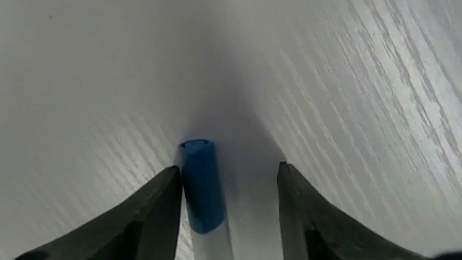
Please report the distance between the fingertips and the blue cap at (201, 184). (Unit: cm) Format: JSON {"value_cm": 1.2}
